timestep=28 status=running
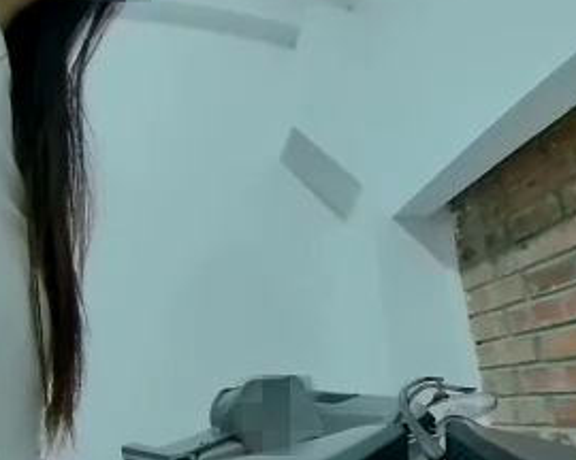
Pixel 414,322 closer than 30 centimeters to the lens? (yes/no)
no
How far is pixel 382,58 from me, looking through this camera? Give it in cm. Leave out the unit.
79.0
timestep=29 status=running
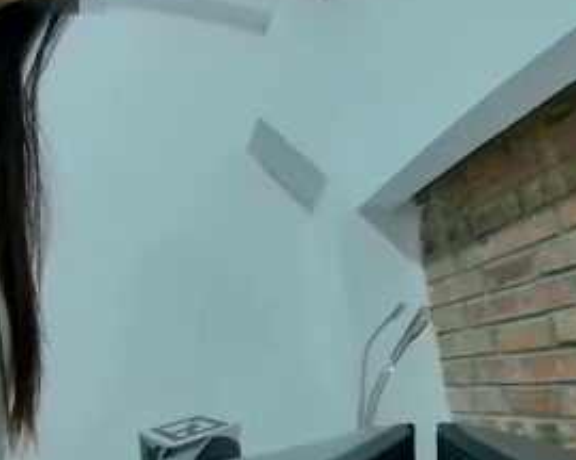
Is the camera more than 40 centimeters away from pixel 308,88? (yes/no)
yes
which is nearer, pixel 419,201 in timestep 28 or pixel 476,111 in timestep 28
pixel 476,111 in timestep 28
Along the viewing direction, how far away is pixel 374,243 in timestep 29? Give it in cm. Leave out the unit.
72.3
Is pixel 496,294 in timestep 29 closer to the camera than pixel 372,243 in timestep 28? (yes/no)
yes
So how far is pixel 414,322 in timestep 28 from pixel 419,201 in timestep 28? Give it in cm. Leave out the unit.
26.1
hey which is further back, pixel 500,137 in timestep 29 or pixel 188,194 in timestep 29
pixel 188,194 in timestep 29
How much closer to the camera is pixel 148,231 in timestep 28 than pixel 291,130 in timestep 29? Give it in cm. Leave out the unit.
12.2
